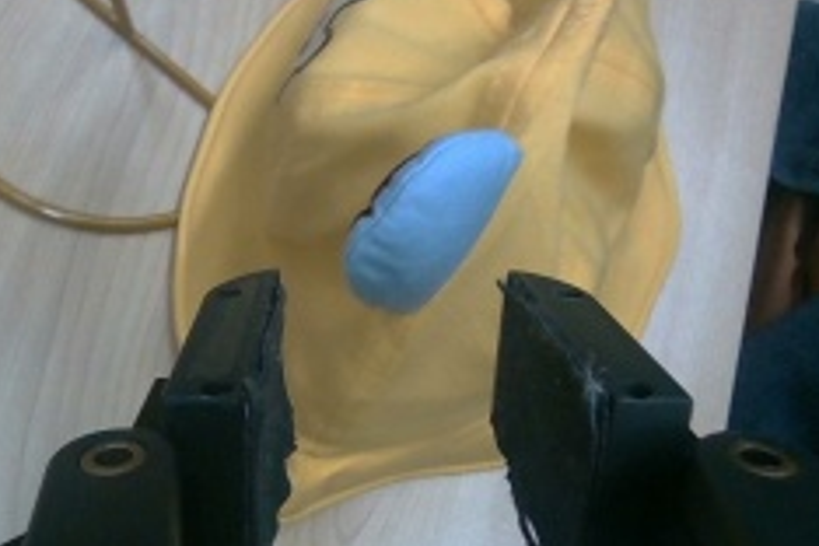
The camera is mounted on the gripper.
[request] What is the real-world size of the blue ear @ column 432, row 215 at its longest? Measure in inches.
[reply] 1.7
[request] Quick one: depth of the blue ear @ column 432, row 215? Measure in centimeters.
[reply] 14.3
